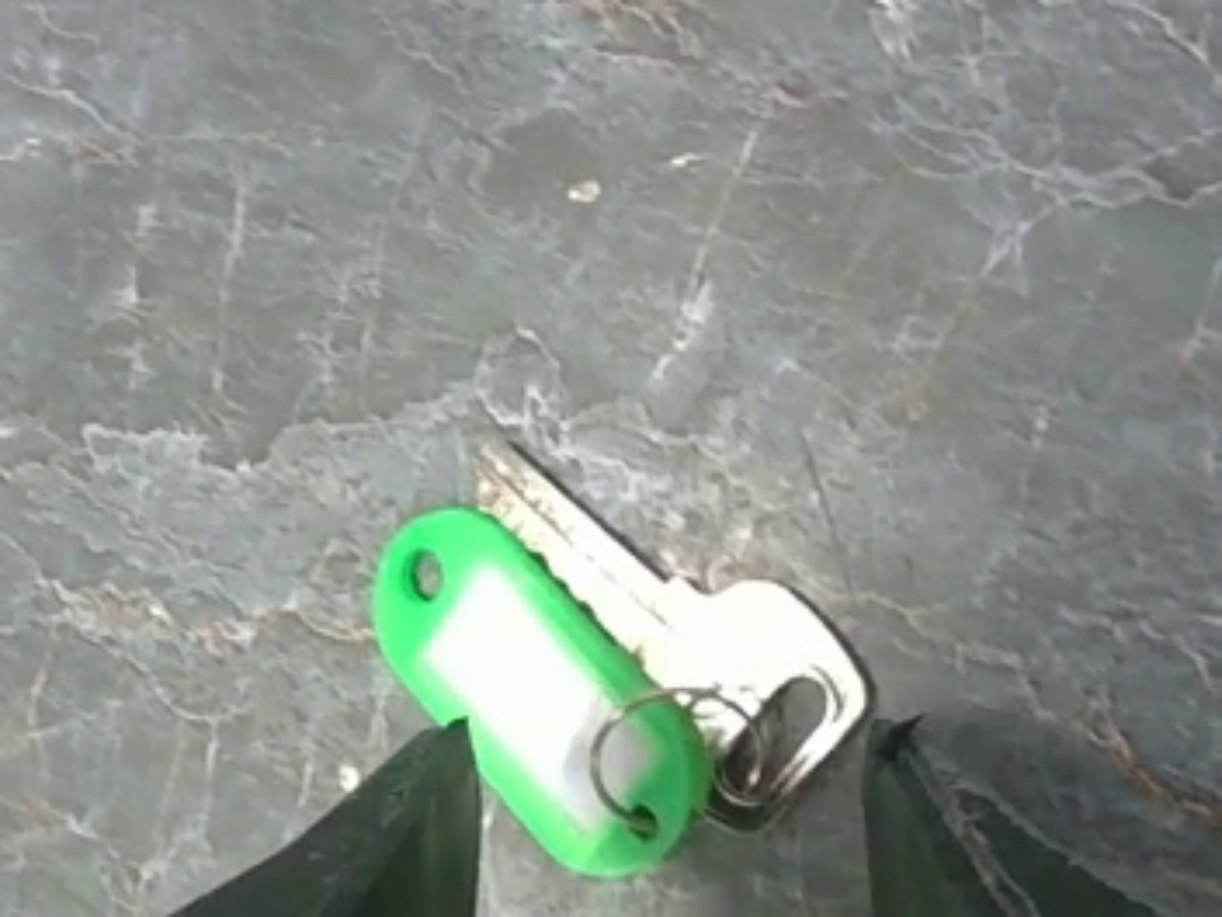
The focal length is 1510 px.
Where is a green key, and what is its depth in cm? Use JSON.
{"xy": [588, 741], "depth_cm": 16.1}
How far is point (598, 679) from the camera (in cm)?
16.1
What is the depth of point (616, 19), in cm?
16.4
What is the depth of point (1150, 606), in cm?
14.3
